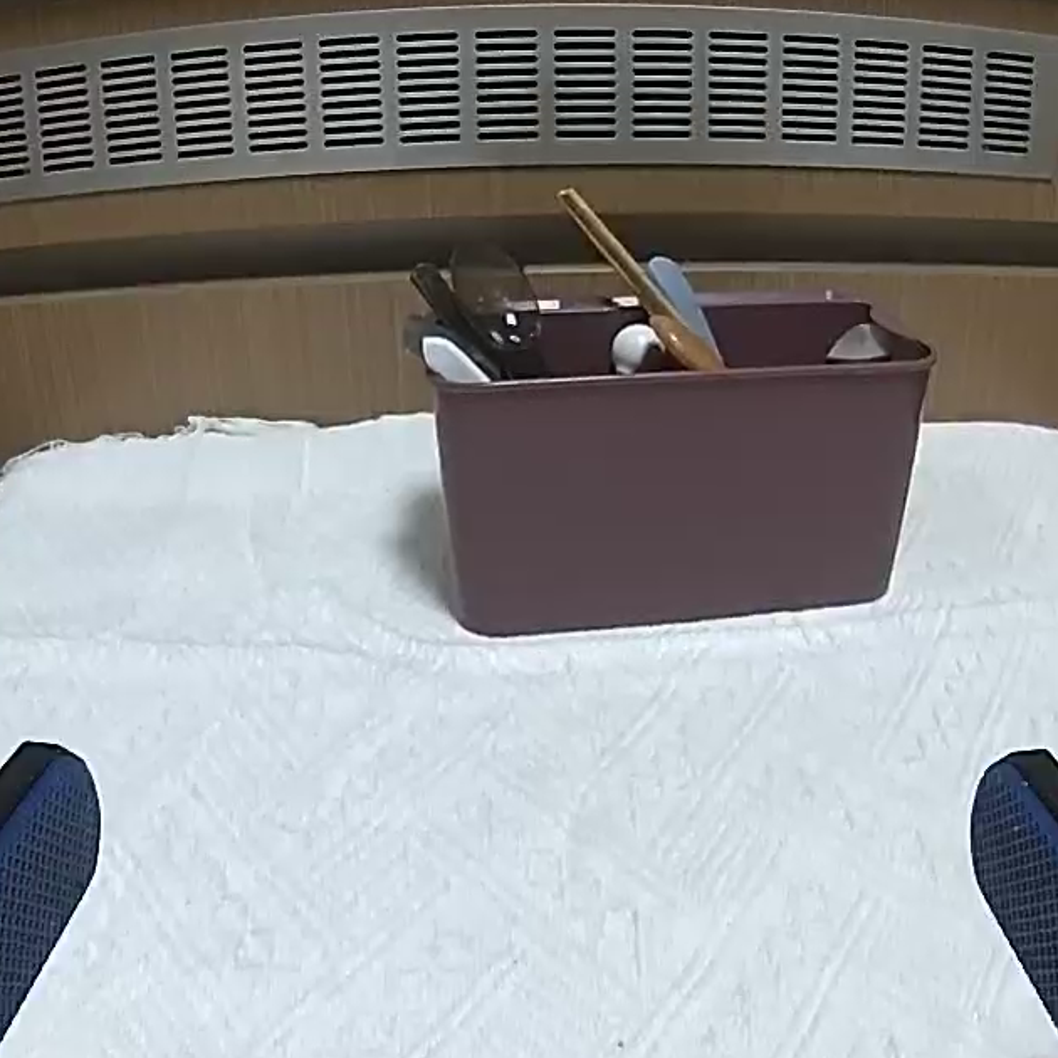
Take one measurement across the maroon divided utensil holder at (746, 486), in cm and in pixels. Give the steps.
Real span ≈ 18.0 cm
Edges: (441, 477), (915, 443)
Apparent span = √((915 - 441)² + (477 - 443)²) = 475 px
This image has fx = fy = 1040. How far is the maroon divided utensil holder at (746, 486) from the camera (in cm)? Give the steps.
Distance from the camera = focal length · real span / apparent span = 1040 · 18.0 / 475 = 39.4 cm
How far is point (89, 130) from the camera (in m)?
0.48
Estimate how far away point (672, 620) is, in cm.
39.8
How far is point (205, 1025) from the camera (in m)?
0.23
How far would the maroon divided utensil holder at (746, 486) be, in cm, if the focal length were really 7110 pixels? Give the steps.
Distance from the camera = focal length · real span / apparent span = 7110 · 18.0 / 475 = 269.4 cm
